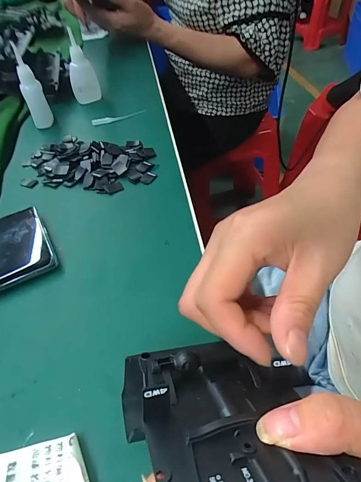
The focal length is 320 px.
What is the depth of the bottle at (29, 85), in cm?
36.3
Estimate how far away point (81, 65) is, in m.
0.393
